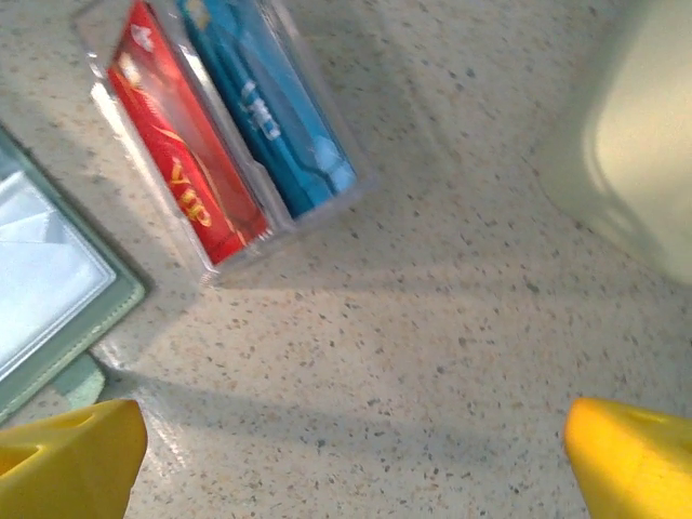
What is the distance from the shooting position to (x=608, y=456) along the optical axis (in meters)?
0.079

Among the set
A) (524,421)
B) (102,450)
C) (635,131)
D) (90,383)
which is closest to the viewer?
(102,450)

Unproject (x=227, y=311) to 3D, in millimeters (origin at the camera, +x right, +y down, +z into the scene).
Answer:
(-56, 22, 198)

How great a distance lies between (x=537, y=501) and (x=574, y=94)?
20.4 centimetres

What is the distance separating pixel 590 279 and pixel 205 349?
0.191 m

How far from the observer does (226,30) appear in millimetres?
148

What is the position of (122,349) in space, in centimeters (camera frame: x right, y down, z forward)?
(-10.4, 4.0, 19.5)

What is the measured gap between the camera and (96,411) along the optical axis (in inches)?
3.27

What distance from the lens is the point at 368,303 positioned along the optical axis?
203 mm

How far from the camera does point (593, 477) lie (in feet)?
0.274

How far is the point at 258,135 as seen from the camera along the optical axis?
15.6 centimetres

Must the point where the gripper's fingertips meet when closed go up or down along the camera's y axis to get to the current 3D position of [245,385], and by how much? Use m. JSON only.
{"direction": "down", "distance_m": 0.023}

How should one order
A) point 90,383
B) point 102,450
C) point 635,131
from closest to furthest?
1. point 102,450
2. point 635,131
3. point 90,383

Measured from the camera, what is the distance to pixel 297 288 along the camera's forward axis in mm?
200

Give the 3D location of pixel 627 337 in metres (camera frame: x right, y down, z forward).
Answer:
(0.143, 0.038, 0.213)

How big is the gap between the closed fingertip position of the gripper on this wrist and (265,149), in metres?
0.105

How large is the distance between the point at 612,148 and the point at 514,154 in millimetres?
55

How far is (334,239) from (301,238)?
16 mm

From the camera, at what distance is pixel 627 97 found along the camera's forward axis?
152 millimetres

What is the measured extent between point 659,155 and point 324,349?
0.151 meters

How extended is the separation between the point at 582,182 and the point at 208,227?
0.511 ft

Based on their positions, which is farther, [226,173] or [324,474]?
[324,474]

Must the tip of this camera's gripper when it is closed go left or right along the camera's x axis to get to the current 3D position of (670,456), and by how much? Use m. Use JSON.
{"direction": "right", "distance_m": 0.048}

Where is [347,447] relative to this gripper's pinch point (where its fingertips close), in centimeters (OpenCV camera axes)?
(-0.1, 5.4, 11.1)

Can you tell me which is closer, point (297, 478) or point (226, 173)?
point (226, 173)

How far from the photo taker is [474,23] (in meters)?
0.201

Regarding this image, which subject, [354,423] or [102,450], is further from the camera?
[354,423]
